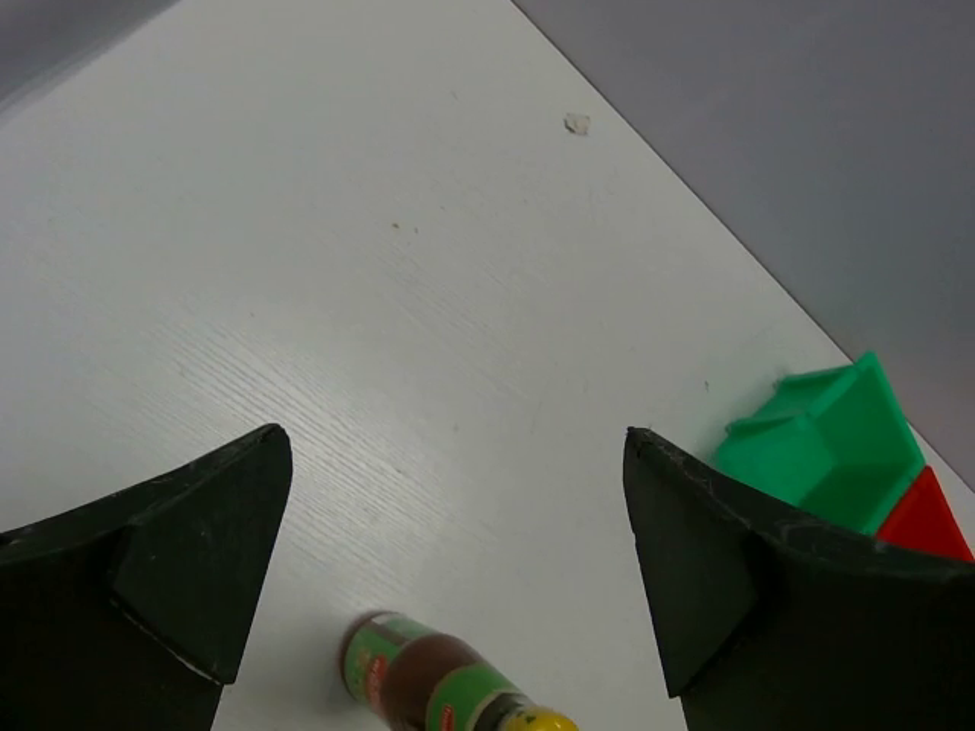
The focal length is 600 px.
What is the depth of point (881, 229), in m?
0.531
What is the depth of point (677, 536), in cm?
10.6
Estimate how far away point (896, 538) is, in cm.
58.5
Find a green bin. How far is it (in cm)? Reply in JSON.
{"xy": [831, 448], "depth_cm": 60.1}
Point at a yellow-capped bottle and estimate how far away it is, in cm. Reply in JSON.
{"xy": [421, 676], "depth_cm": 26.5}
